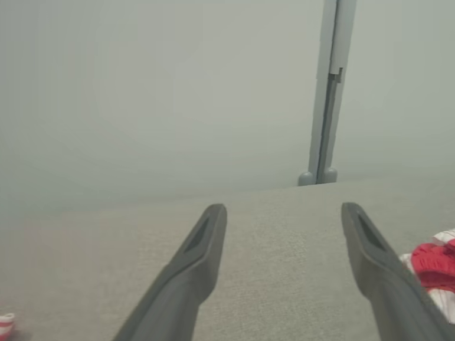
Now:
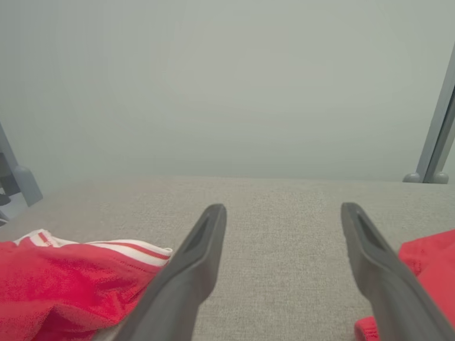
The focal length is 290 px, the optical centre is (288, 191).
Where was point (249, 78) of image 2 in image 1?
[121, 99]
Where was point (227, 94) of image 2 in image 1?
[99, 117]
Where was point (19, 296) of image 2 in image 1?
out of view
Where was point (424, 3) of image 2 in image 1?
[285, 17]
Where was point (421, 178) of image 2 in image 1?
[313, 176]
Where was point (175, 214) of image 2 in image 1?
[32, 267]
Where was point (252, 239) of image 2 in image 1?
[117, 280]
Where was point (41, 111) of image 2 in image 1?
out of view
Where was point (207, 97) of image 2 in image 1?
[76, 123]
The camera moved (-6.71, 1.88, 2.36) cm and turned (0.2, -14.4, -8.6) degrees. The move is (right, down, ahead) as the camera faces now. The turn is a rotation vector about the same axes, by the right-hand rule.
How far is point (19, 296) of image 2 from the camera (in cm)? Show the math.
Match in image 1: out of view, so can't triangulate
Estimated depth ≈ 16.4 cm
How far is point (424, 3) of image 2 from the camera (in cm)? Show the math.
Match in image 1: (285, 17)
Lens distortion: too large to triangulate
Estimated depth ≈ 53.4 cm
